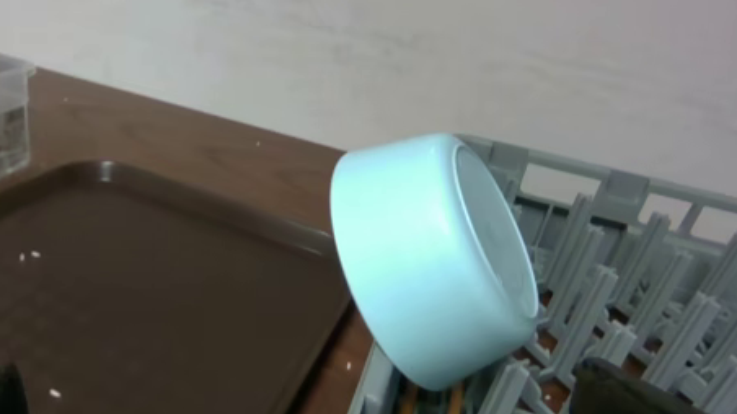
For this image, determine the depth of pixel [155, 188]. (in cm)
47 cm
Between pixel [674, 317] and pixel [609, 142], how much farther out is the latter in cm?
15 cm
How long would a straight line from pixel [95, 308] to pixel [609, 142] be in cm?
50 cm
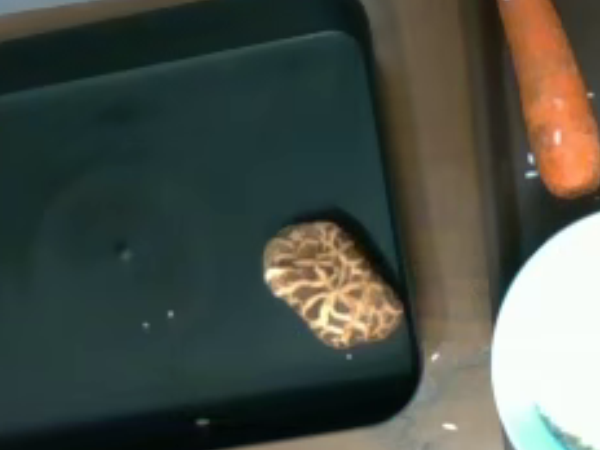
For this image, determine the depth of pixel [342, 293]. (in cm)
35 cm
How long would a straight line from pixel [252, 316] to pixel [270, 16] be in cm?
13 cm
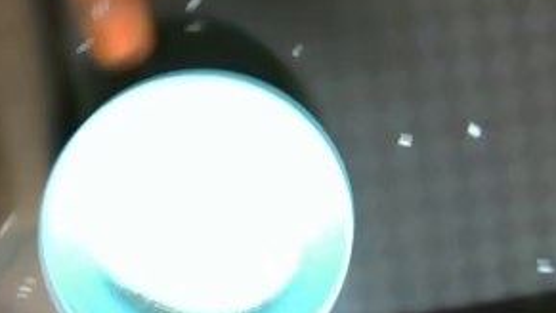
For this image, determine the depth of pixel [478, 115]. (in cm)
30 cm
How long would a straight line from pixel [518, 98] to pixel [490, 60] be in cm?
2 cm
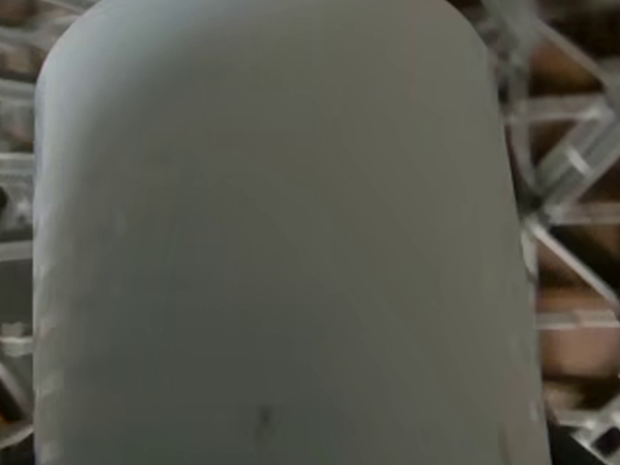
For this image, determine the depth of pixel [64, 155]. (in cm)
8 cm
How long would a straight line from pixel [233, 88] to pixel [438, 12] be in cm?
3 cm
